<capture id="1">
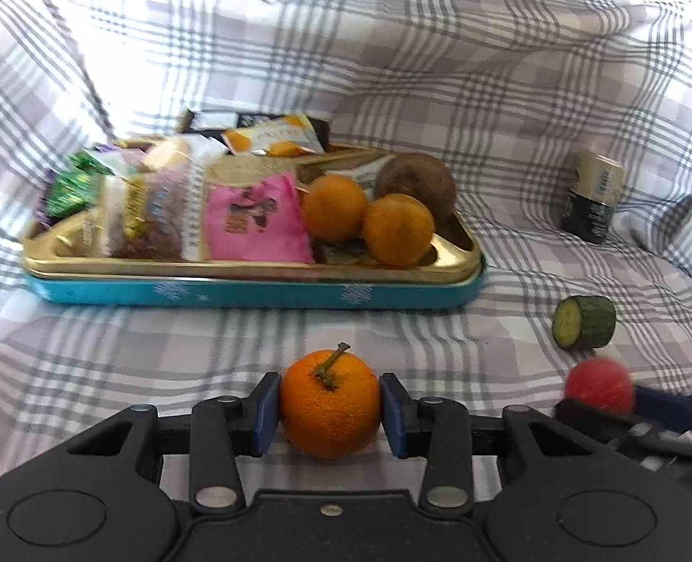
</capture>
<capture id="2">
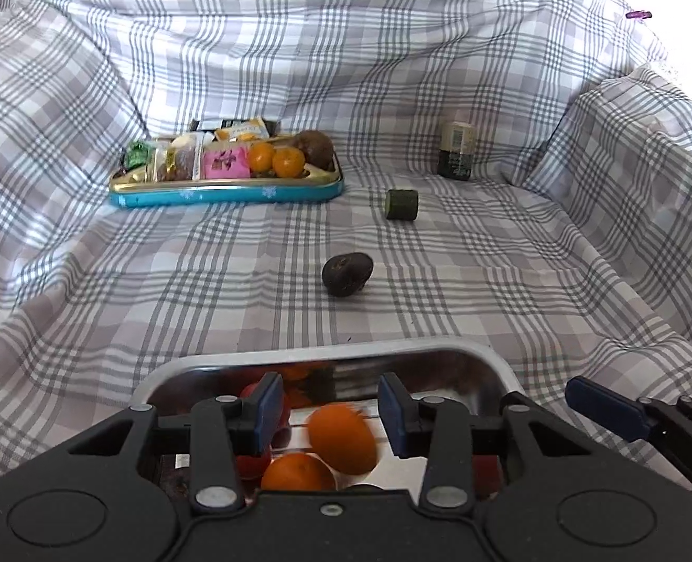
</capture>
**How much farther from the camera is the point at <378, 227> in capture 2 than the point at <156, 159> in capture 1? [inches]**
6.9 inches

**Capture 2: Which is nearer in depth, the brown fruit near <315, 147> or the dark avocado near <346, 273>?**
the dark avocado

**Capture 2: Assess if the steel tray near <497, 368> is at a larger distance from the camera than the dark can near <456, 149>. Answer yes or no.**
no

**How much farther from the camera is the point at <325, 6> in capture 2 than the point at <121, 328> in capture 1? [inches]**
12.3 inches

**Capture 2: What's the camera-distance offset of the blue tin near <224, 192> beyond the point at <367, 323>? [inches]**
approximately 5.1 inches

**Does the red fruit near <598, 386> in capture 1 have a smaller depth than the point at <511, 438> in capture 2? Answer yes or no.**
no

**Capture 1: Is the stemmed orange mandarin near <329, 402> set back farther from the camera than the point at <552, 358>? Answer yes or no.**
no

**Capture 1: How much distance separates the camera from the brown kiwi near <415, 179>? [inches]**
approximately 9.7 inches

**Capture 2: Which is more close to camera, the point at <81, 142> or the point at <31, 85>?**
the point at <31, 85>

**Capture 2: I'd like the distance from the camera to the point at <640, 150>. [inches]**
approximately 14.3 inches

